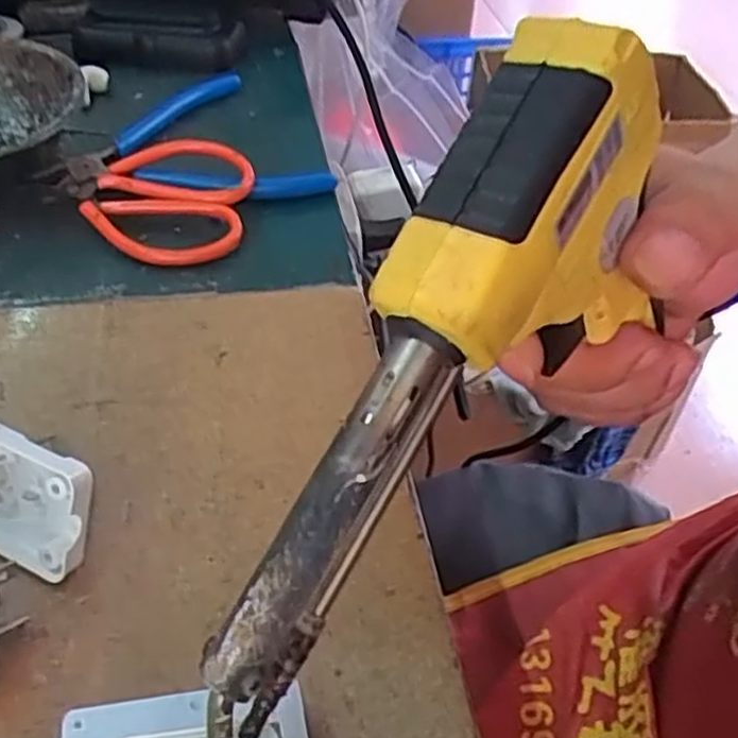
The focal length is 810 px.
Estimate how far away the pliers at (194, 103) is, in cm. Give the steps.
Opposite edges: (35, 176), (335, 186)
True size across the line of sight ≈ 16.2 cm
Size in pixels = sqrt((335 - 35)^2 + (186 - 176)^2) = 300 px
Depth = focal length * true size / size in pixels = 810 * 16.2 / 300 = 43.7 cm
